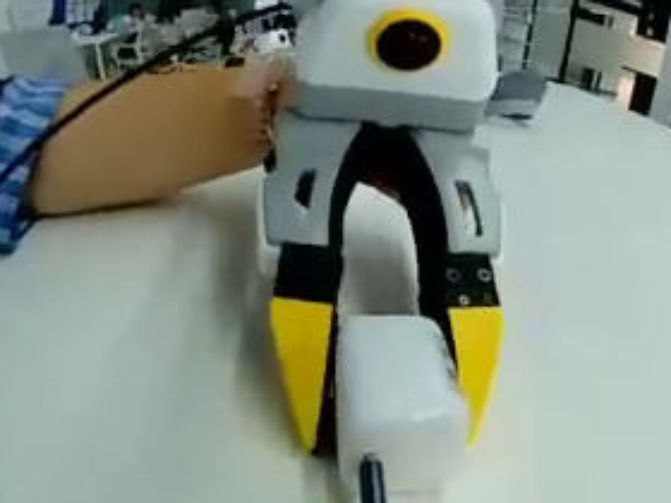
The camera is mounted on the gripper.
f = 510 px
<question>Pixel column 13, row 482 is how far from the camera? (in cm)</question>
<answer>12.9 centimeters.</answer>
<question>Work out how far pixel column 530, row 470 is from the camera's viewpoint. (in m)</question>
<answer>0.149 meters.</answer>
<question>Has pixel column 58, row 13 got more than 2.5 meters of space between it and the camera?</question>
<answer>Yes.</answer>
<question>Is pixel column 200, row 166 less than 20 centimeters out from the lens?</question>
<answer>No.</answer>
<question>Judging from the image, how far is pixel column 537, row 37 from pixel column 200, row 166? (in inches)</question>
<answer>285.7 inches.</answer>
